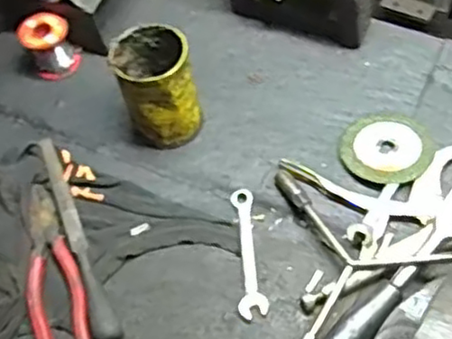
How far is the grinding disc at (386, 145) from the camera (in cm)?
72.7
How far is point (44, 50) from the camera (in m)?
0.759
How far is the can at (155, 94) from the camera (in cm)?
70.8
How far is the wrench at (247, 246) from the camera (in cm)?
67.4
